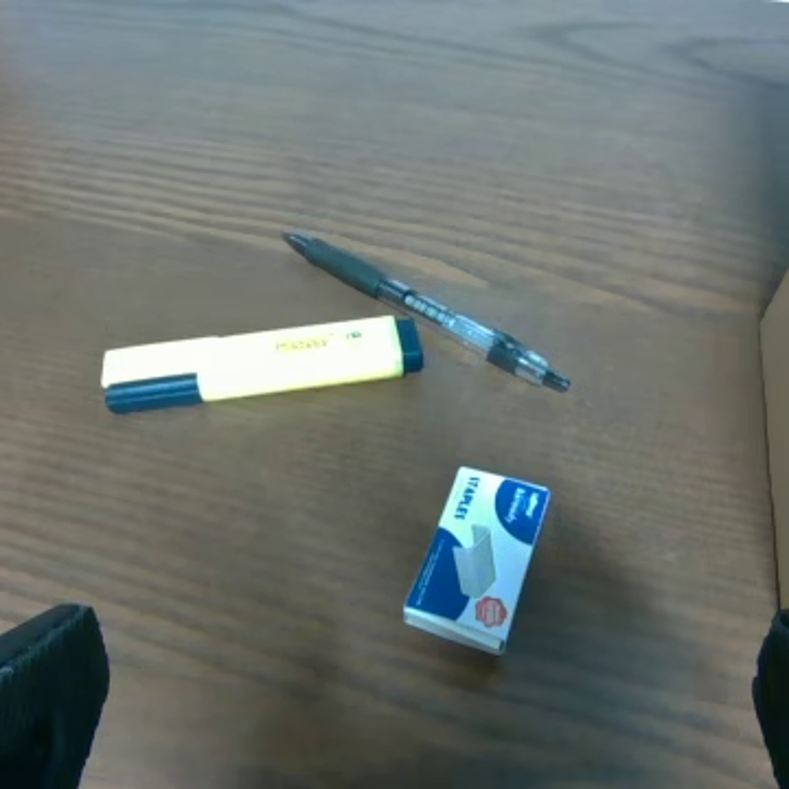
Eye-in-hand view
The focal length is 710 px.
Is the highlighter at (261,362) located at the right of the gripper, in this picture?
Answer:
Nope.
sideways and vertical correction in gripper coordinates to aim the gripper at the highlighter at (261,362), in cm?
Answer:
Left 6.0 centimeters, then down 3.2 centimeters.
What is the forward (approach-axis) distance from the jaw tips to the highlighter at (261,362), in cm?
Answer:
17.0 centimeters.
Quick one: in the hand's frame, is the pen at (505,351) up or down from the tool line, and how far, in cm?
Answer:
Down 3.5 centimeters.
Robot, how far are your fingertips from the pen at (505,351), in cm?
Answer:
19.3 centimeters.
